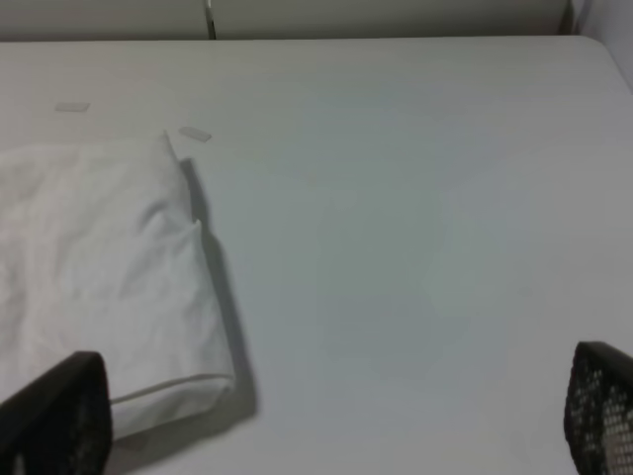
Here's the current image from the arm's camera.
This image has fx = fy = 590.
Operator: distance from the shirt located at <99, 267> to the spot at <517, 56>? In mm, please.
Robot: ~479 mm
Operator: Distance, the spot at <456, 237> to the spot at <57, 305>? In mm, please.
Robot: ~292 mm
